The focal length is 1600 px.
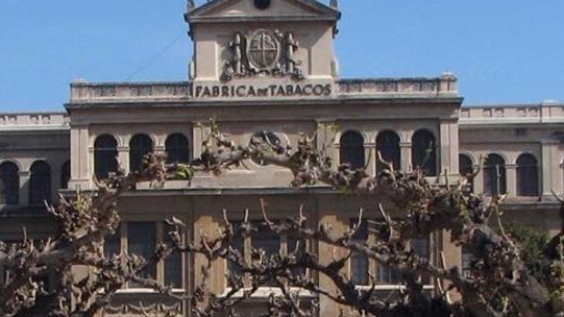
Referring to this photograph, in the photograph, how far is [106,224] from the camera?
24883mm

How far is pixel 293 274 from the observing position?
3892 cm

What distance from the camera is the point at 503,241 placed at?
79.2 feet

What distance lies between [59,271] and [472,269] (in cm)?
708

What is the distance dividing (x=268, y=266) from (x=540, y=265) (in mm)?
9161

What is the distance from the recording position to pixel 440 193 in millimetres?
24593

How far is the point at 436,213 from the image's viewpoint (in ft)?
81.5

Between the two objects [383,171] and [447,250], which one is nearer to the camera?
[383,171]

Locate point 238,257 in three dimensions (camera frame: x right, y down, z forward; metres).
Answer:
(-1.00, 2.24, 36.41)

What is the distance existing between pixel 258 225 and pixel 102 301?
3.57 m

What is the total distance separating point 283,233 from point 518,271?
237 inches

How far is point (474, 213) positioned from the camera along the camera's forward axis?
24879 millimetres

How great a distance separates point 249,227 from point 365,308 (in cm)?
291

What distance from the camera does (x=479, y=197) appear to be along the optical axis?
82.8 feet

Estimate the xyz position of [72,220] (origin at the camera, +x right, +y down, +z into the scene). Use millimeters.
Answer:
(-3387, 1003, 25884)

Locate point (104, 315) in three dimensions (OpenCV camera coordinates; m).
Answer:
(-7.74, 6.85, 69.79)

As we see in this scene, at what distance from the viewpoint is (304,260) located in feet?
109

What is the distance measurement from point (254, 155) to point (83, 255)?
409cm

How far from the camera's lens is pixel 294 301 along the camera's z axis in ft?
158

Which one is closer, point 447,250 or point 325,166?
point 325,166
